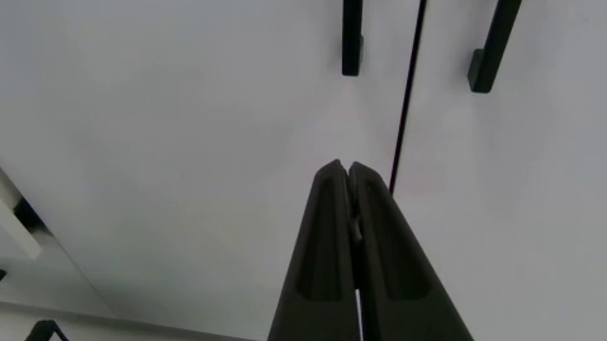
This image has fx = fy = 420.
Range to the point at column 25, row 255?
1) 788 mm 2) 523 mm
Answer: 2
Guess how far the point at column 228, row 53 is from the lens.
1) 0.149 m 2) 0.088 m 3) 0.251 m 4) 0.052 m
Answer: 3
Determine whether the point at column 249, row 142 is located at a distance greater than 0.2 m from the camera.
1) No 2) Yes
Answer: 2
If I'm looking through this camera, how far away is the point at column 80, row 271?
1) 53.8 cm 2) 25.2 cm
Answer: 1
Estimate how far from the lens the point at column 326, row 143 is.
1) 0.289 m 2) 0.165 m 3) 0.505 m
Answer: 1
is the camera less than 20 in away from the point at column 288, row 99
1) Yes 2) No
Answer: 1
